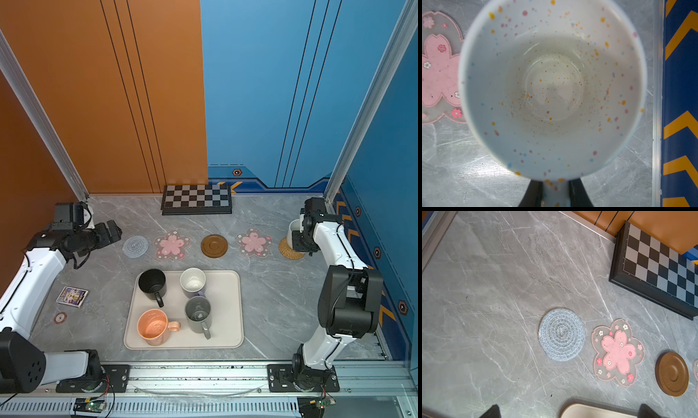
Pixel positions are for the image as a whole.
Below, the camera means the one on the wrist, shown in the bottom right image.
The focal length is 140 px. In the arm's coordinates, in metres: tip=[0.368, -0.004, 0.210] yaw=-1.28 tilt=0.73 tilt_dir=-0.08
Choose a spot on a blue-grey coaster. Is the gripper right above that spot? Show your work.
Blue-grey coaster: at (561, 334)
Spot straight below the gripper: (537, 381)
Error right in the image ≈ 0.047 m
Error up in the image ≈ 0.091 m
Image right, in the arm's axes = (cos(yaw), sin(yaw)) = (cos(-1.28), sin(-1.28)) = (0.287, -0.958)
Image up, in the arm's axes = (-sin(yaw), cos(yaw)) = (0.958, 0.287)
Move = error right × image right + error up × image up = 0.047 × (0.287, -0.958) + 0.091 × (0.958, 0.287) = (0.101, -0.019) m
Goal = tip + move = (0.368, -0.004) + (0.101, -0.019) = (0.469, -0.023) m
Distance to move = √(0.101² + (-0.019)²) = 0.103 m
Lined up (within 0.02 m)? 0.103 ≥ 0.02, so no
